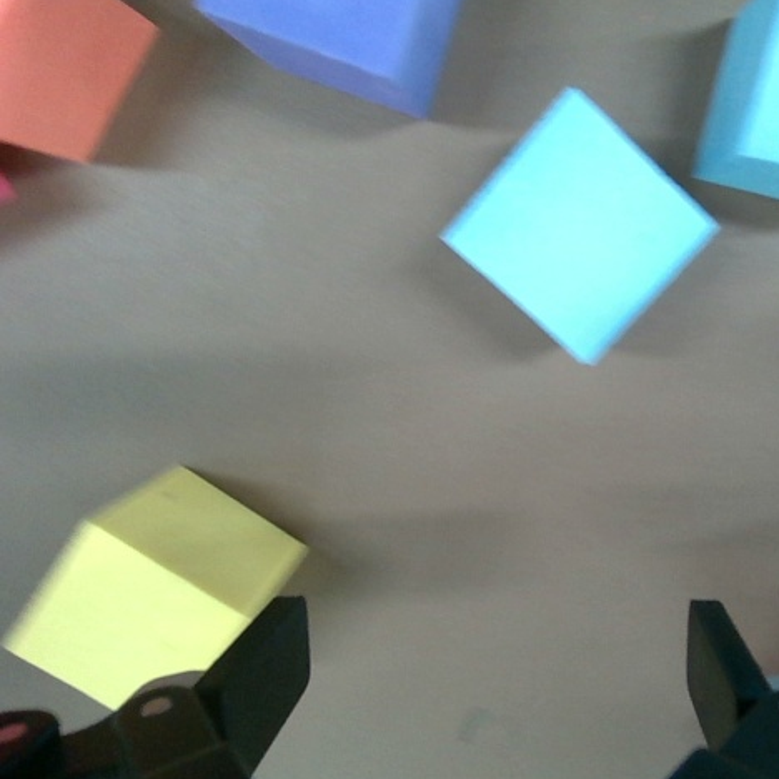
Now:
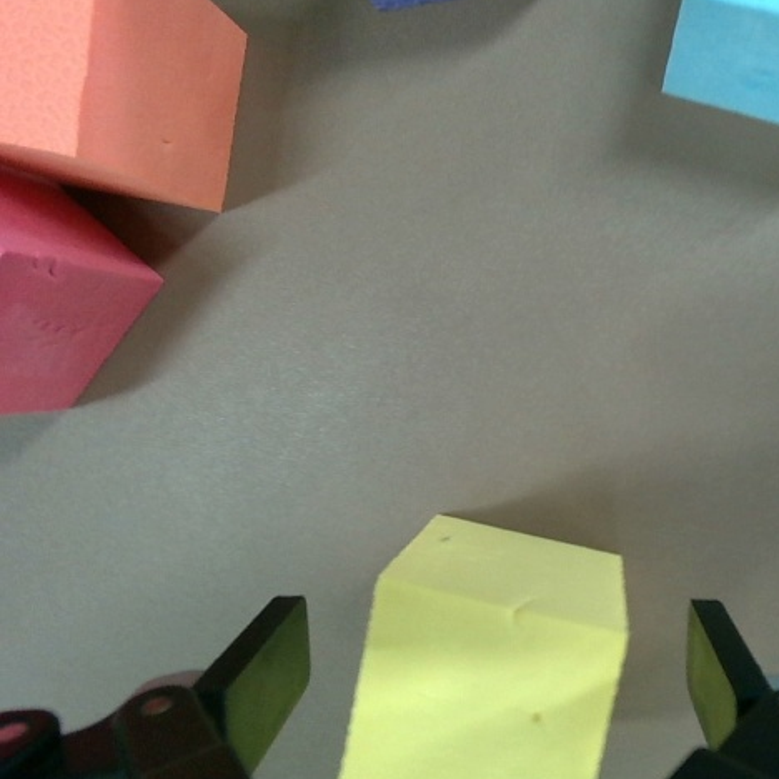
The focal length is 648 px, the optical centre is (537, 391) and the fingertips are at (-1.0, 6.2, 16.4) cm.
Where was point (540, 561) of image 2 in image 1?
[231, 535]
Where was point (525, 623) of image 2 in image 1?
[179, 586]
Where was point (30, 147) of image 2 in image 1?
out of view
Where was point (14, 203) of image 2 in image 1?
out of view
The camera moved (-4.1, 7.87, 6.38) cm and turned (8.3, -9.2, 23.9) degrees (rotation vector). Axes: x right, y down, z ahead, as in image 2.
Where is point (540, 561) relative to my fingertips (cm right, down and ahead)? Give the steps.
Same point in image 1: (231, 535)
Lens distortion: small
With the camera's turn undone = (231, 535) rotated by (-8.3, 9.2, -23.9) degrees = (437, 718)
Disparity in y = 718 - 561 = 157 px
Pixels from centre = 718 - 391 = 327 px
Depth = (focal length * move down - pixels from centre * move ahead) / disparity = (648 * 7.87 - 327 * 6.38) / 157 = (5099.76 - 2086.26) / 157 = 3013.5 / 157 = 19.2 cm
Right of the camera = (x - centre x) * depth / focal length = (540 - 537) * 19.2 / 648 = 0.1 cm
Down from the camera = (y - centre y) * depth / focal length = (561 - 391) * 19.2 / 648 = 5.0 cm
From the fingertips = (right, down, depth) - fingertips = (0.1, 5.0, 19.2) - (-1.0, 6.2, 16.4) = (1.1, -1.2, 2.8) cm
Between the fingers? no
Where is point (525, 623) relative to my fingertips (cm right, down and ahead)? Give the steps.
Same point in image 1: (179, 586)
Lens distortion: small
With the camera's turn undone = (179, 586) rotated by (-8.3, 9.2, -23.9) degrees = (409, 787)
Disparity in y = 787 - 623 = 164 px
Pixels from centre = 787 - 391 = 396 px
Depth = (focal length * move down - pixels from centre * move ahead) / disparity = (648 * 7.87 - 396 * 6.38) / 164 = (5099.76 - 2526.48) / 164 = 2573.28 / 164 = 15.7 cm
Right of the camera = (x - centre x) * depth / focal length = (525 - 537) * 15.7 / 648 = -0.3 cm
Down from the camera = (y - centre y) * depth / focal length = (623 - 391) * 15.7 / 648 = 5.6 cm
From the fingertips = (right, down, depth) - fingertips = (-0.3, 5.6, 15.7) - (-1.0, 6.2, 16.4) = (0.7, -0.6, -0.7) cm
Between the fingers? yes
